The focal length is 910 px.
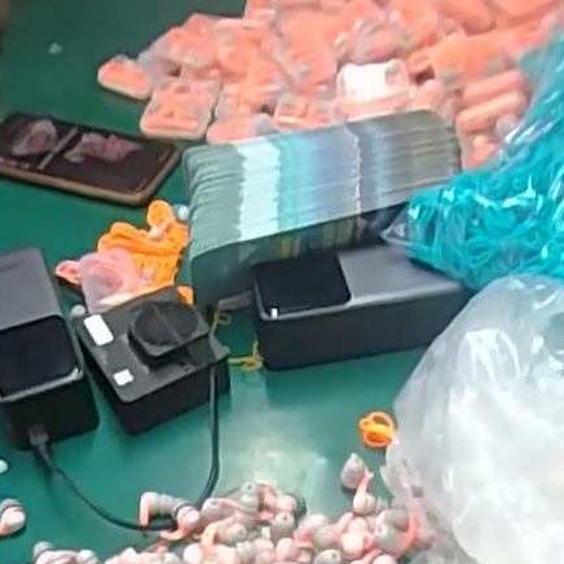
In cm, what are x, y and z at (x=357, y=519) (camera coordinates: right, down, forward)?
(4.1, 12.8, 48.3)

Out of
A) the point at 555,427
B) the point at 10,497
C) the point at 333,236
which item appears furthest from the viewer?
the point at 333,236

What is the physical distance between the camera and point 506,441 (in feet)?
1.27

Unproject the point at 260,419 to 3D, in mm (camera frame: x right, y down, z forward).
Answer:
(-13, 85, 555)

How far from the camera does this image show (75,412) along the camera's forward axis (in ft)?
1.75

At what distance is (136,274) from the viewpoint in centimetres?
61.3

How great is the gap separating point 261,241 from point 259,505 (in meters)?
0.17

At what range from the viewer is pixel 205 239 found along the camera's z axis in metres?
0.56

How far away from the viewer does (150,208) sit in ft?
2.27

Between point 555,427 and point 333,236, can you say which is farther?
point 333,236

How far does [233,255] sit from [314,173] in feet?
0.26

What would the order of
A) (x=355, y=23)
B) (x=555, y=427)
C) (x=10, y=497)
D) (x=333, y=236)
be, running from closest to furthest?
1. (x=555, y=427)
2. (x=10, y=497)
3. (x=333, y=236)
4. (x=355, y=23)

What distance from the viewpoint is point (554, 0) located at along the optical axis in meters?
0.72

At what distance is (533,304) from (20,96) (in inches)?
26.92

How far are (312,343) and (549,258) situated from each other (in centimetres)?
14.8

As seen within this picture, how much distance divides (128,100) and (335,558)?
0.49 meters

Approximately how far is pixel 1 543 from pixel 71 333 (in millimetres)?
132

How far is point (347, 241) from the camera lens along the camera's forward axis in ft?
1.90

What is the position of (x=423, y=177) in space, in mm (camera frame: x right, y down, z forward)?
(89, -65, 586)

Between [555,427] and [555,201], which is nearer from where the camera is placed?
[555,427]

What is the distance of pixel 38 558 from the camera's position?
0.48m

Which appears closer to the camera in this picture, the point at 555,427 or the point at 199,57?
the point at 555,427

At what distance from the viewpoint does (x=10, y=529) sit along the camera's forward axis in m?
0.50
